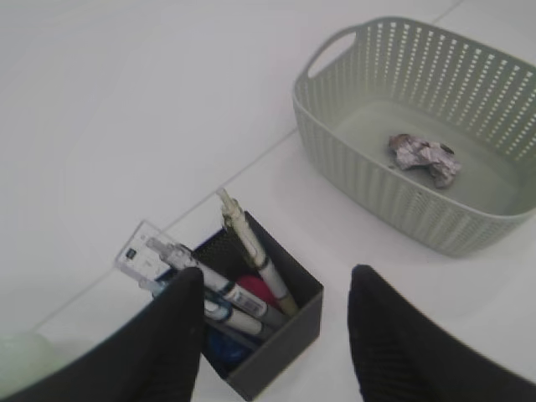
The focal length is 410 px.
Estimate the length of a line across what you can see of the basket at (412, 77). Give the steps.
Actual size ≈ 17.2 cm
Edge pixels: (382, 220), (462, 37)
Apparent size = sqrt((462 - 382)^2 + (220 - 37)^2) = 200 px
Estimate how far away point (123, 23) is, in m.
0.575
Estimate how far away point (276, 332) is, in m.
0.218
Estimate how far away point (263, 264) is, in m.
0.265
